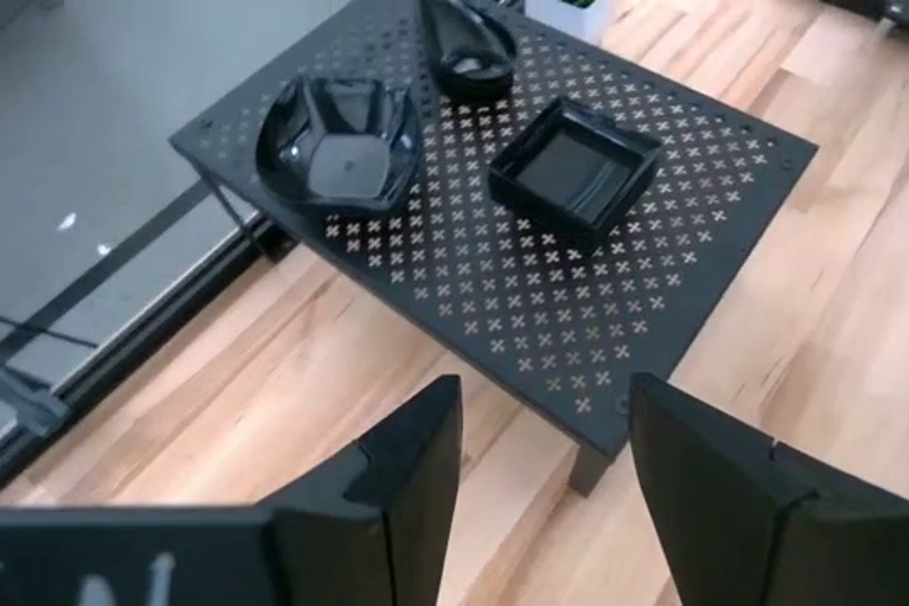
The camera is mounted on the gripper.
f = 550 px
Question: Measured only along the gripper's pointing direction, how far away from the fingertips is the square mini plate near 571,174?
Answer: 18.0 cm

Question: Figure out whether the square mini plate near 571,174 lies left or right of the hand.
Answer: Right

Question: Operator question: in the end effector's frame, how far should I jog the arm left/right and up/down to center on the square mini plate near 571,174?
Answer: 2.5 cm to the right; 2.6 cm up

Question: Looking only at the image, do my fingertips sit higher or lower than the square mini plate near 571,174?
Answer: Lower

